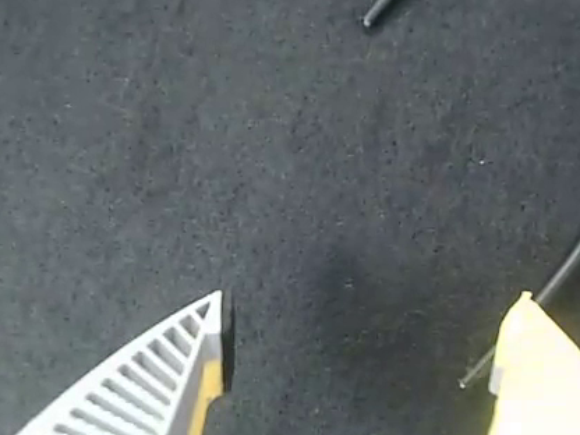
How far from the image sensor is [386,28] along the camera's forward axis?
152 millimetres

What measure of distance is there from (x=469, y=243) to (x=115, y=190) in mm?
86

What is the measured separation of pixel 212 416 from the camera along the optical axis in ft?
0.503

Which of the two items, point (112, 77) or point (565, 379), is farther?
point (112, 77)

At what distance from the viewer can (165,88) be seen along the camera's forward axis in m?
0.155

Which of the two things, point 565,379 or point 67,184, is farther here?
point 67,184

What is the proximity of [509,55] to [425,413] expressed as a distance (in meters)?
0.086

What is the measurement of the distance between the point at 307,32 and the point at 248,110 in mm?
23

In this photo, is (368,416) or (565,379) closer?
(565,379)

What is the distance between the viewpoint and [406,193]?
0.151 m

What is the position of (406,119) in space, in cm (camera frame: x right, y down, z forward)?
(2.8, -2.3, 15.2)

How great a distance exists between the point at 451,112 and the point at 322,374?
6.9 cm

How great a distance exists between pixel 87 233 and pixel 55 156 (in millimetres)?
21

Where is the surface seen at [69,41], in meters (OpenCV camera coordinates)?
(-0.055, -0.044, 0.157)

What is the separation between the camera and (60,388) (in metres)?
0.155

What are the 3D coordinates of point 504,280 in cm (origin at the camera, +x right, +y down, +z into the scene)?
(4.9, 1.5, 15.0)

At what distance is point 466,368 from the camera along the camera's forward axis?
0.150 m

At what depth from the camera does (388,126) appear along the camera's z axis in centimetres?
15.2

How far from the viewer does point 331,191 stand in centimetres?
15.2

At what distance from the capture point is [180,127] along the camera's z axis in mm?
155

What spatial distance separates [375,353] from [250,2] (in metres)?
0.090
